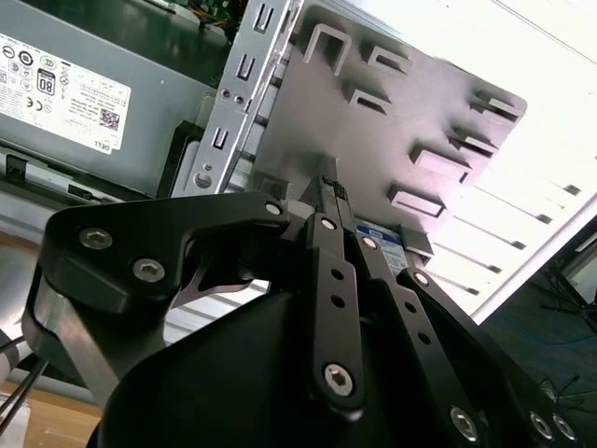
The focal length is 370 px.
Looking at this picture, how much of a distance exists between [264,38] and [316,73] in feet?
0.57

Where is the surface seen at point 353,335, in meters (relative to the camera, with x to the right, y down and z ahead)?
(0.012, 0.024, 0.077)

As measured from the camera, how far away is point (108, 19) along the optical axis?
0.967 ft

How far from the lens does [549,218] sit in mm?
403

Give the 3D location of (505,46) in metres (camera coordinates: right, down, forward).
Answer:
(0.178, -0.151, 0.313)

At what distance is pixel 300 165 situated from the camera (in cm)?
37.3

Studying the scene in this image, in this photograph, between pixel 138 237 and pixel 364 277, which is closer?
pixel 138 237

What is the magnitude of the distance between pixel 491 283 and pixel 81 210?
477 millimetres

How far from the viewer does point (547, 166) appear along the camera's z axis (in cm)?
37.1

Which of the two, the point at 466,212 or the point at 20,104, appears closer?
the point at 20,104

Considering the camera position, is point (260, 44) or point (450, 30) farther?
point (450, 30)

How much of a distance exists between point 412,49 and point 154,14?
217 millimetres

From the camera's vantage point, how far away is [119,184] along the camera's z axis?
0.22m

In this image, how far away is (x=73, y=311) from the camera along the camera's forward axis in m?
0.07

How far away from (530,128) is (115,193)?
364 mm

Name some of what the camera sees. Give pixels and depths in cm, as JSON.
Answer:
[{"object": "plate", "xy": [373, 122], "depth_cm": 34.7}]

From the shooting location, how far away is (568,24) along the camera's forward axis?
303mm

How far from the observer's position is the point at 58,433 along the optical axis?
87.4cm
